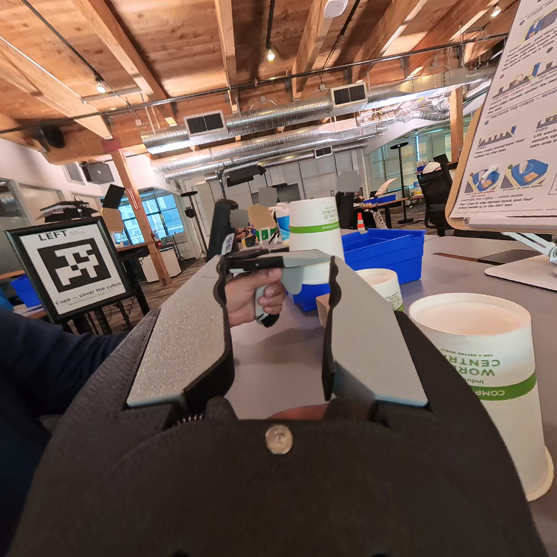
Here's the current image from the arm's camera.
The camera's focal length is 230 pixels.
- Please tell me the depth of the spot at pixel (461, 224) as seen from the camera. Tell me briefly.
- The camera is 0.44 meters from the spot at pixel (461, 224).
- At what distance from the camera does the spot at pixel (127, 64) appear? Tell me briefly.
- Around 2.84 meters.
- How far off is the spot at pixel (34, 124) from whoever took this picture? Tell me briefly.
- It's about 3.53 meters away.
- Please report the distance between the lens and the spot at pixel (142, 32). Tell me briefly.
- 2.86 meters, roughly.
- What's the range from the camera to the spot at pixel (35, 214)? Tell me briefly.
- 3.95 meters.
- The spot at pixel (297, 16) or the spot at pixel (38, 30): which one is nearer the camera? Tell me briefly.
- Pretty sure it's the spot at pixel (38, 30).
